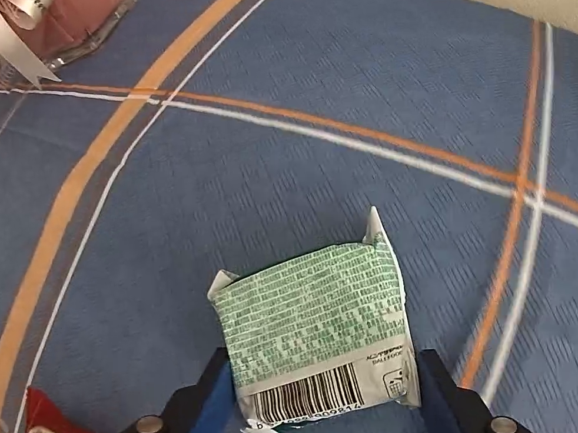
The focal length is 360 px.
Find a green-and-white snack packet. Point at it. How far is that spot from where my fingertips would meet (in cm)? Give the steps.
Where the fingertips would meet: at (325, 359), depth ≈ 12.9 cm
Green-and-white snack packet: at (321, 333), depth ≈ 10.2 cm
Forward = object depth - fingertip depth = 10.2 - 12.9 = -2.7 cm
Right of the fingertips ≈ -0.1 cm
Down from the fingertips ≈ -1.5 cm
Distance = √(forward² + right² + down²) = √((-2.7)² + (-0.1)² + (-1.5)²) = 3.1 cm
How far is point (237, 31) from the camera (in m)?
0.198
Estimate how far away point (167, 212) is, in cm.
15.3
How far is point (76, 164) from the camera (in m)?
0.178
